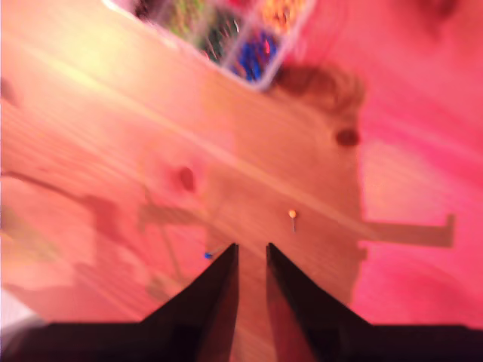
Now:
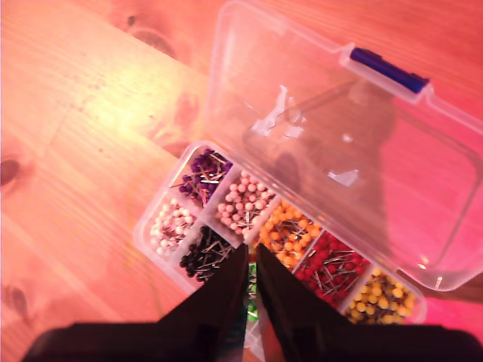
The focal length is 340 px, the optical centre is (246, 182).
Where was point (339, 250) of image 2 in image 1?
out of view
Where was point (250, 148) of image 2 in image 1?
out of view
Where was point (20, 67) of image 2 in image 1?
out of view
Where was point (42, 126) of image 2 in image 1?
out of view
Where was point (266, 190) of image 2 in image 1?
out of view
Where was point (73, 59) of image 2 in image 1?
out of view
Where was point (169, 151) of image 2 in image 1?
out of view
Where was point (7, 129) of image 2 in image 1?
out of view
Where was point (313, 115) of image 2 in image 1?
out of view
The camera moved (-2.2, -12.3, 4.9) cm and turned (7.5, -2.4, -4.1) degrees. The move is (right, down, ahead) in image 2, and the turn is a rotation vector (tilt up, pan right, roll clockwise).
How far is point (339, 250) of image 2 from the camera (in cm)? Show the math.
Same point in image 1: out of view, so can't triangulate
Depth by eye ≈ 15.3 cm
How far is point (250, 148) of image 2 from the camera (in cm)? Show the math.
Same point in image 1: out of view, so can't triangulate
Depth by eye ≈ 17.3 cm
